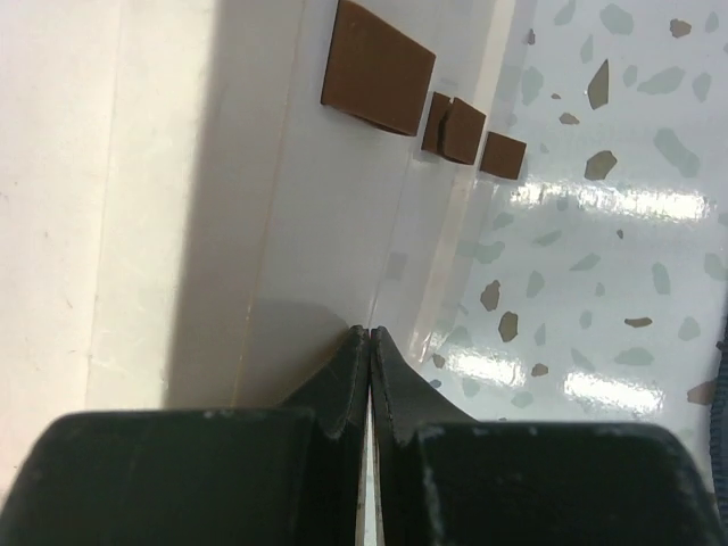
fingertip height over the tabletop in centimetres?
The drop is 16.6 centimetres.
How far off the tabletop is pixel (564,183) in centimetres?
Its height is 0.0 centimetres.
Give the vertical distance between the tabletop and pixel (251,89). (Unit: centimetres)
It's 23.0 centimetres up.
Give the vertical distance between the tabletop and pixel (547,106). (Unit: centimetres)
It's 0.0 centimetres up.
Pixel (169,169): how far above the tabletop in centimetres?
It's 23.9 centimetres up.
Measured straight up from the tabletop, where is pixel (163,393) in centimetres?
It's 23.7 centimetres up.
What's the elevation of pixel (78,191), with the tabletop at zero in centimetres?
Its height is 23.7 centimetres.
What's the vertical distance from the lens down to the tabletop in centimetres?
The camera is at 30.0 centimetres.
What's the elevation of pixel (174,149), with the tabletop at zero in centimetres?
It's 23.9 centimetres up.
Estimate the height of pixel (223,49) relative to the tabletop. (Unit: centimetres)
Its height is 23.7 centimetres.
